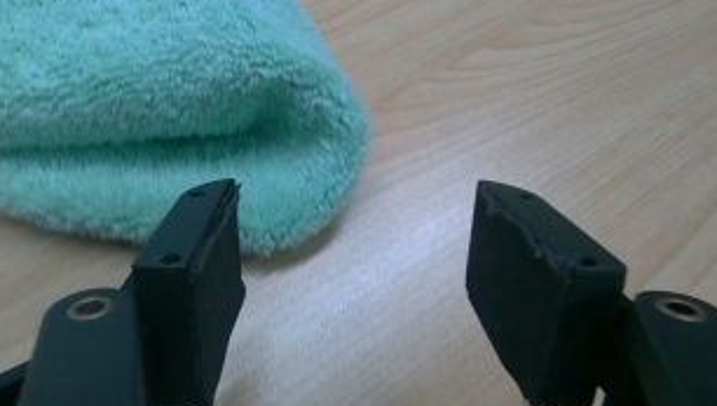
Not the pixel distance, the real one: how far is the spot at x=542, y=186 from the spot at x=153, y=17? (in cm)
about 13.6 cm

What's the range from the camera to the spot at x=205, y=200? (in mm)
about 95 mm

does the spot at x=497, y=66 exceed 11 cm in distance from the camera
yes

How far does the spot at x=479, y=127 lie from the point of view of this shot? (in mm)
about 193 mm

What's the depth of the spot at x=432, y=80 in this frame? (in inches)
about 8.0 in

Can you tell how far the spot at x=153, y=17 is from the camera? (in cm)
about 13.9 cm

